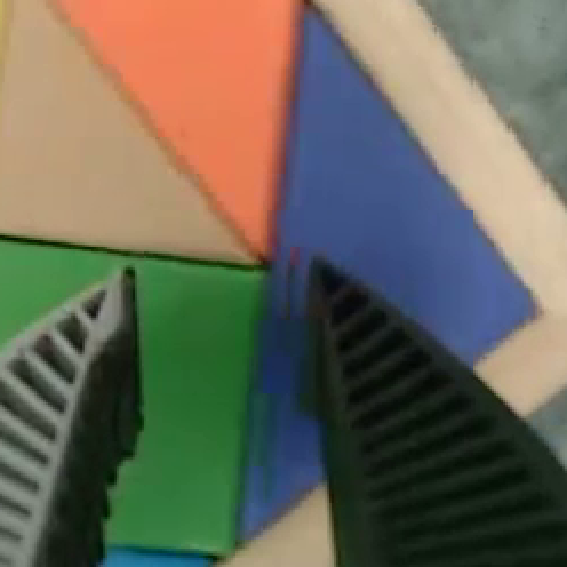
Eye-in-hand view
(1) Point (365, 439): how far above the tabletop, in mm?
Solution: 40 millimetres
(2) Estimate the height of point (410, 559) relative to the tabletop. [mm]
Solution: 54 millimetres
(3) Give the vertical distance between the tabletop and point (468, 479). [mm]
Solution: 47 millimetres
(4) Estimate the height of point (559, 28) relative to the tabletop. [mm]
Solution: 0 millimetres
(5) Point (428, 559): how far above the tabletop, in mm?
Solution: 54 millimetres
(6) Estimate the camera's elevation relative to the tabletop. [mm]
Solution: 138 millimetres
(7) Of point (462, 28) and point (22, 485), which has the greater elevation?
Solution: point (22, 485)
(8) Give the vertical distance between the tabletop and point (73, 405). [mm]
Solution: 35 millimetres
